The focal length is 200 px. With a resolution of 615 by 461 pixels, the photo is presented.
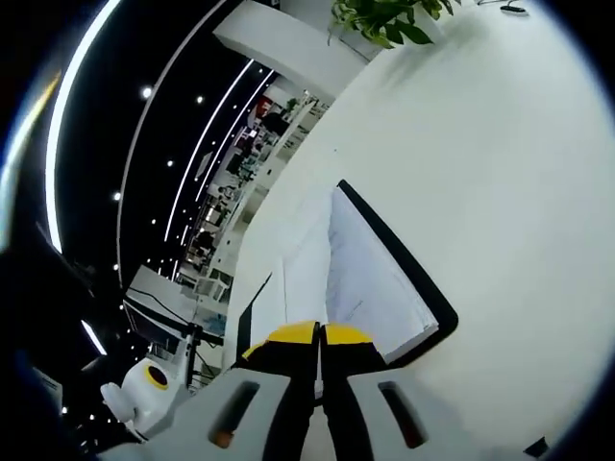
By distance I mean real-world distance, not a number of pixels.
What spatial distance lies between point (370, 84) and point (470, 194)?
63.4cm

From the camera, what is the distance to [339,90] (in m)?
2.145

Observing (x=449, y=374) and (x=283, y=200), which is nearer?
(x=449, y=374)

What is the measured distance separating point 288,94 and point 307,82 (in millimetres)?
4445

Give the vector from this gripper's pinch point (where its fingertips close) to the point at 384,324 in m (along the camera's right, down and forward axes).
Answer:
(0.054, 0.013, 0.027)

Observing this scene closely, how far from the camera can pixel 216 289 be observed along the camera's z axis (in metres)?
3.032

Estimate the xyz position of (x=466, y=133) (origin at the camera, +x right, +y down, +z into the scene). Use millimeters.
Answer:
(173, -118, 162)

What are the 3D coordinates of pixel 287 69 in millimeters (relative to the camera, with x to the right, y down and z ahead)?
(-357, -2163, 1973)

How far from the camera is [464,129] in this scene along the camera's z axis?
166 mm

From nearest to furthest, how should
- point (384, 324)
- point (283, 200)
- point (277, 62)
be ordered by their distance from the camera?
point (384, 324), point (283, 200), point (277, 62)

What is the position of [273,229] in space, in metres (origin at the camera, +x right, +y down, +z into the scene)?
(-0.136, -0.022, 0.654)

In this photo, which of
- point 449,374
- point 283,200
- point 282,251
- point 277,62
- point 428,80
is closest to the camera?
point 449,374

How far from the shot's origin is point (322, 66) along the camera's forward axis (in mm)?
1943

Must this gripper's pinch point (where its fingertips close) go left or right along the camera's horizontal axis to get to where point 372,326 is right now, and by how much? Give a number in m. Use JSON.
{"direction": "right", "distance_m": 0.047}

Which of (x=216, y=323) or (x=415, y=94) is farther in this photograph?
(x=216, y=323)

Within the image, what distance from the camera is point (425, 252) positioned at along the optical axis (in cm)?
16.6

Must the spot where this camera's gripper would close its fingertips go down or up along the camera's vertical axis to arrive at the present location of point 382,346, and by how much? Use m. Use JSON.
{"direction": "down", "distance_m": 0.028}

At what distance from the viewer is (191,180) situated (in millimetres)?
5276

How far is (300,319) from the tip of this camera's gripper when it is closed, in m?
0.156

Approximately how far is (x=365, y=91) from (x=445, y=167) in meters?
0.550

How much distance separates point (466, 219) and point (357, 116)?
46.2cm

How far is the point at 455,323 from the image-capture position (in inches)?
4.41

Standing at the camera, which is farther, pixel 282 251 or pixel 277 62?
pixel 277 62

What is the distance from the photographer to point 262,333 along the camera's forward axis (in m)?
0.362

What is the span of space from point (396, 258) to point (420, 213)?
0.176 ft

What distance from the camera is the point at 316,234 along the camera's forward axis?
0.345 metres

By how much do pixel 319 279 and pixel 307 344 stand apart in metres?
0.195
